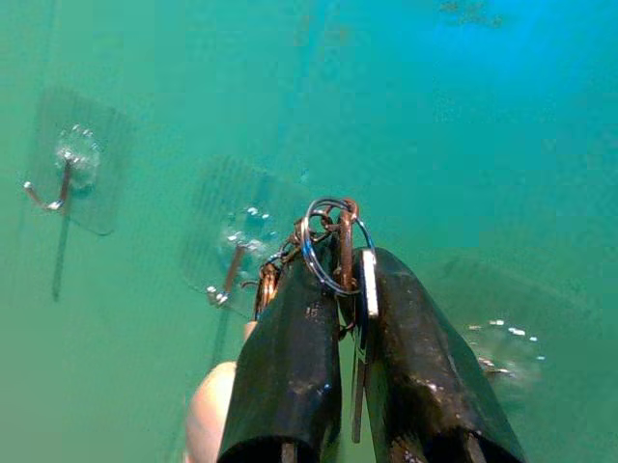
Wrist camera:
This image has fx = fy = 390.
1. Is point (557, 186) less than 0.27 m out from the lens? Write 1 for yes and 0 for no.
1
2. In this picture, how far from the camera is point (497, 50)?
I'd estimate 0.118 m.
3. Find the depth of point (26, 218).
Depth: 0.204 m.
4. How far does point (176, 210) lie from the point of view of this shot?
Depth: 0.170 m.
